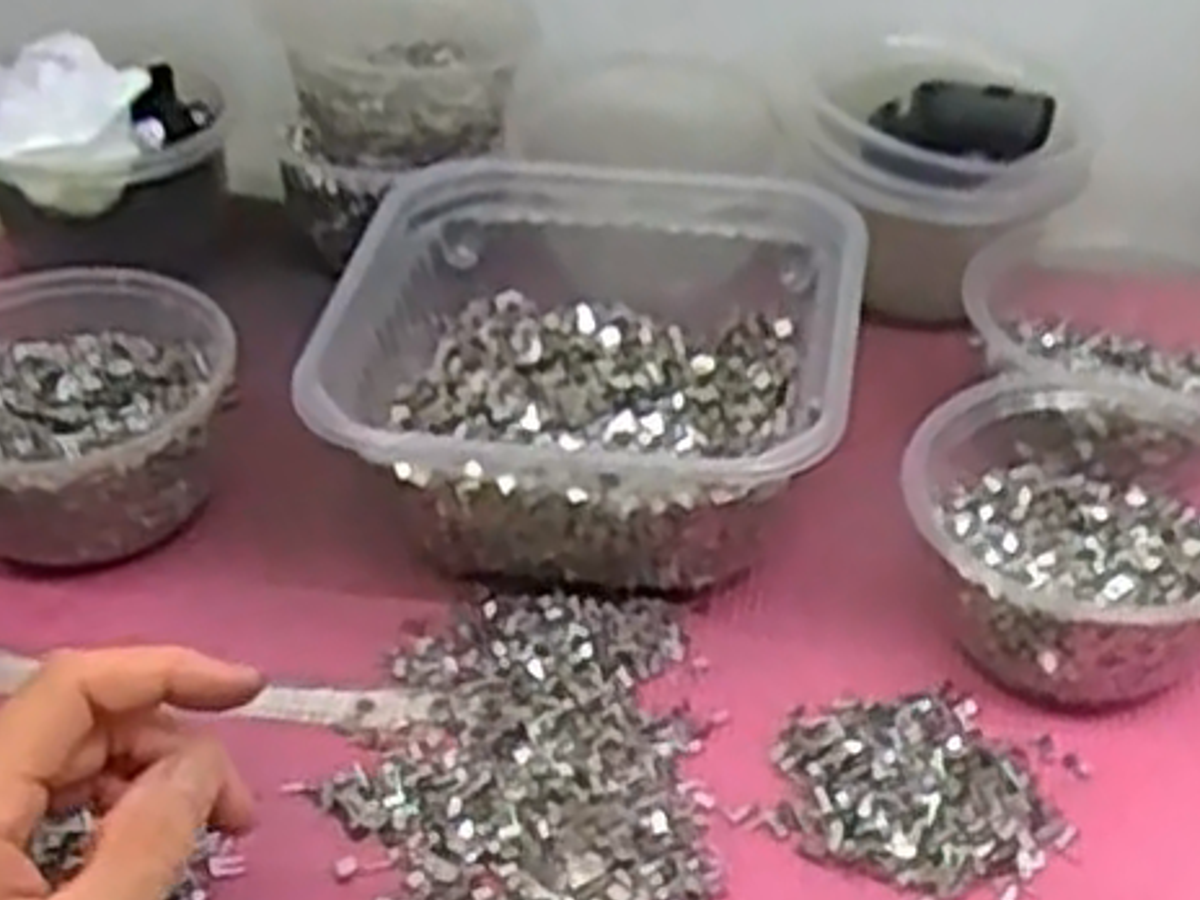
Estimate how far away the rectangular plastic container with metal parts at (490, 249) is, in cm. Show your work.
Edge pixels: (289, 379), (854, 379)
Real span ≈ 19.9 cm
Apparent span = 854 - 289 = 565 px
Focal length ≈ 1740 px
Depth = focal length × real span / apparent span = 1740 × 19.9 / 565 = 61.3 cm
